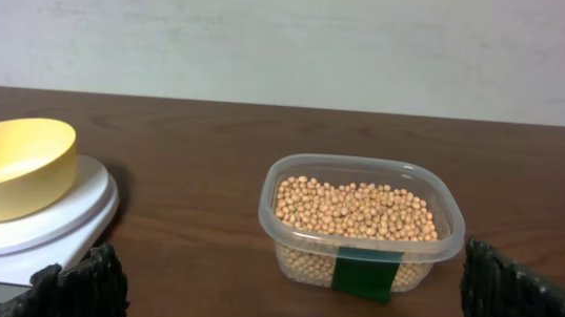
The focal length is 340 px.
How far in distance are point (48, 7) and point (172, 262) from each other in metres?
0.508

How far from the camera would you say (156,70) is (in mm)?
604

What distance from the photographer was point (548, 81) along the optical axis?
0.566m

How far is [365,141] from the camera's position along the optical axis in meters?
0.519

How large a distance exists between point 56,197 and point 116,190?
6.4 cm

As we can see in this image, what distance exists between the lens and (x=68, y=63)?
608 millimetres

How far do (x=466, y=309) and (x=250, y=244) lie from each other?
0.850ft

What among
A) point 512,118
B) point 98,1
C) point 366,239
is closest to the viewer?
point 366,239

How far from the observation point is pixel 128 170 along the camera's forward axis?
1.440 feet

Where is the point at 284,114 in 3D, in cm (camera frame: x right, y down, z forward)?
(0.4, -7.5, 59.2)

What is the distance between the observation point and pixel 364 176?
0.334 metres

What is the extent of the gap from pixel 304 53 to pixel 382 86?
0.148m

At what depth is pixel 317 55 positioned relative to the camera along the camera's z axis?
57.1 cm

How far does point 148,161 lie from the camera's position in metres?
0.460

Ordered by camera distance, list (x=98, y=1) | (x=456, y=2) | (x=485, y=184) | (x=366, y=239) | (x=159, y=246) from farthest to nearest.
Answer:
(x=98, y=1)
(x=456, y=2)
(x=485, y=184)
(x=159, y=246)
(x=366, y=239)

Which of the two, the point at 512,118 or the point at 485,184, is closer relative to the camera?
the point at 485,184

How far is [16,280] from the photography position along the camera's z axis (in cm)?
26.5

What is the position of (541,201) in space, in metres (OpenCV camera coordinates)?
(0.308, 0.051, 0.398)

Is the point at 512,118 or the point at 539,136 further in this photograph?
the point at 512,118

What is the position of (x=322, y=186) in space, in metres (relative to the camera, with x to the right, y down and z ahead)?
(0.039, 0.027, 0.332)

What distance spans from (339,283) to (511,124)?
48.8 cm

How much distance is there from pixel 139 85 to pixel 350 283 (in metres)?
0.522

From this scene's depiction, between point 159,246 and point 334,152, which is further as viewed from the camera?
point 334,152
